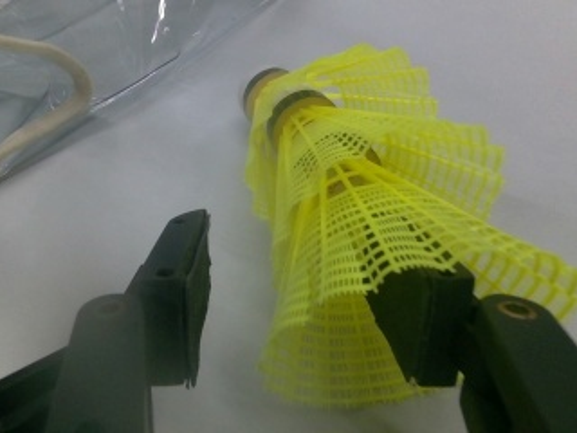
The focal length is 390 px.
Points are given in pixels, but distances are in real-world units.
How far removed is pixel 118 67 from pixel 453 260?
215 mm

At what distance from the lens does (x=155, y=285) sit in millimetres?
69

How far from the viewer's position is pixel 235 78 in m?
0.20

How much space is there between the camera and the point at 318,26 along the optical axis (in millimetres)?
226

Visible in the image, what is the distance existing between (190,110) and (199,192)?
54 mm

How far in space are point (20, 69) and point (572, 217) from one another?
11.02 inches

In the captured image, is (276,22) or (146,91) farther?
(276,22)

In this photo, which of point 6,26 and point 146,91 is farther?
point 6,26

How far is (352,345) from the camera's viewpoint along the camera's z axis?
0.10 m

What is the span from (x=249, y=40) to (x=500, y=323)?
207 millimetres

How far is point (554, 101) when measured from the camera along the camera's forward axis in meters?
0.17

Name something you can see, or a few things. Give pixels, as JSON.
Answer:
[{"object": "yellow shuttlecocks", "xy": [361, 224]}]

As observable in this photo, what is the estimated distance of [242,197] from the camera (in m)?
0.15

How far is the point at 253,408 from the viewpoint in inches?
4.23

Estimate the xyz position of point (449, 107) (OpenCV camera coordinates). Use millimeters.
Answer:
(69, -47, 176)

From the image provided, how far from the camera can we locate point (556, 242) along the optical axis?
0.13m

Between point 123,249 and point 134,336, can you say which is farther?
point 123,249

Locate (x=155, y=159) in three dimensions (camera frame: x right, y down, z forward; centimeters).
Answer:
(-5.9, -2.5, 17.1)
